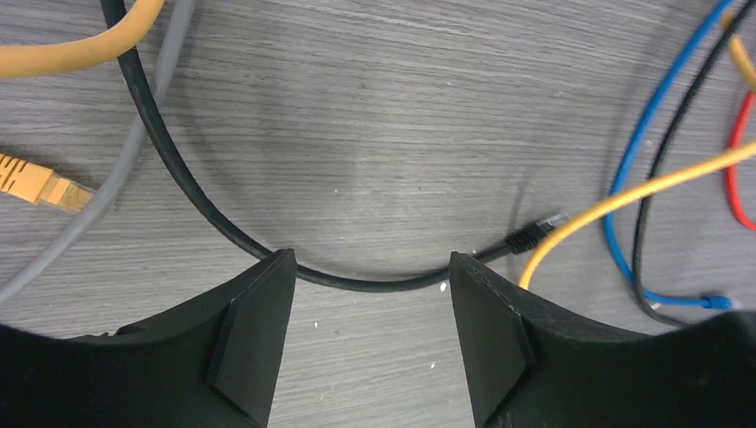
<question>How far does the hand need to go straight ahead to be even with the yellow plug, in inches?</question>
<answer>0.6 inches.</answer>
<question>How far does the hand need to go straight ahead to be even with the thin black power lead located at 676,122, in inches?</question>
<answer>4.6 inches.</answer>
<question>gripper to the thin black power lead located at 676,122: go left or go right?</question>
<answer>Right, I think.</answer>
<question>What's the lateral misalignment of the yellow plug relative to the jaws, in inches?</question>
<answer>Estimate: 4.8 inches left.</answer>
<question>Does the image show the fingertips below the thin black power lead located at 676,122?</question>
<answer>Yes.</answer>
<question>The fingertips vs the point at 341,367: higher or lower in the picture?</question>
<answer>In the picture, the fingertips appear higher than the point at 341,367.</answer>
